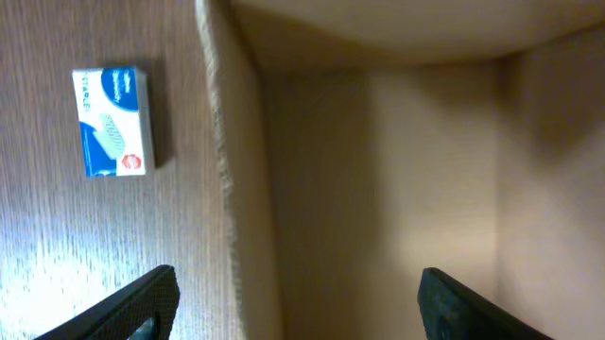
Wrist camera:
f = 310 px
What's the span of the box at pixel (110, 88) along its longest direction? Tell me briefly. Looks like 5.2 centimetres.
